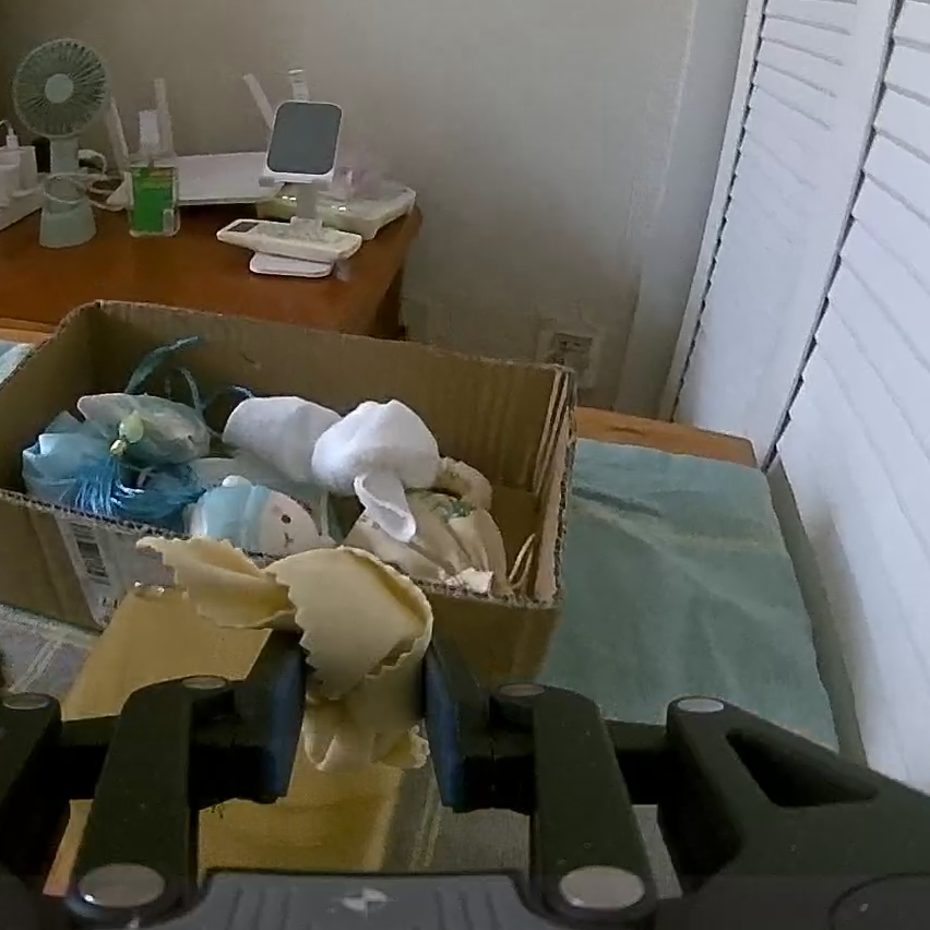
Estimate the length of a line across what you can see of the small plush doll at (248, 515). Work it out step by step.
Real size ≈ 5.1 cm
Opposite edges: (198, 500), (333, 541)
Size in the image = sqrt((333 - 198)^2 + (541 - 500)^2) = 141 px
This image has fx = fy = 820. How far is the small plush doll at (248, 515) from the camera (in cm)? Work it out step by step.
Distance = focal length * real size / size in the image = 820 * 5.1 / 141 = 29.7 cm
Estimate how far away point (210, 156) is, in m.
0.898
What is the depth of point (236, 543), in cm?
27.1
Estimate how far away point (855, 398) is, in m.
0.351
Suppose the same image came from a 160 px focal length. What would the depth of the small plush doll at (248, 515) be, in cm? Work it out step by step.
Distance = focal length * real size / size in the image = 160 * 5.1 / 141 = 5.8 cm
